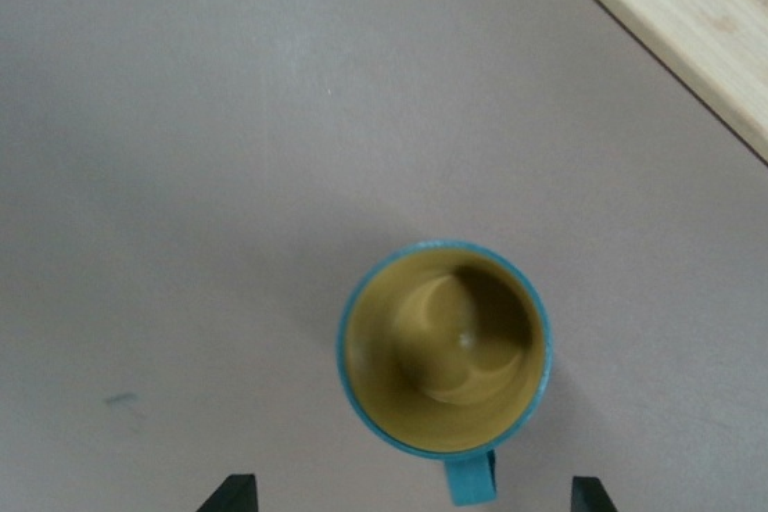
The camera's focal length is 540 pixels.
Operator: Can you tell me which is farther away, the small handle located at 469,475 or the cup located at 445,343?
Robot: The cup
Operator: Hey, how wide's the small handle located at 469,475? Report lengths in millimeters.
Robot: 18 mm
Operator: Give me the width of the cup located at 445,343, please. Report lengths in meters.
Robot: 0.080 m
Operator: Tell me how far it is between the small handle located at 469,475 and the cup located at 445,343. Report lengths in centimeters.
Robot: 9.9 cm
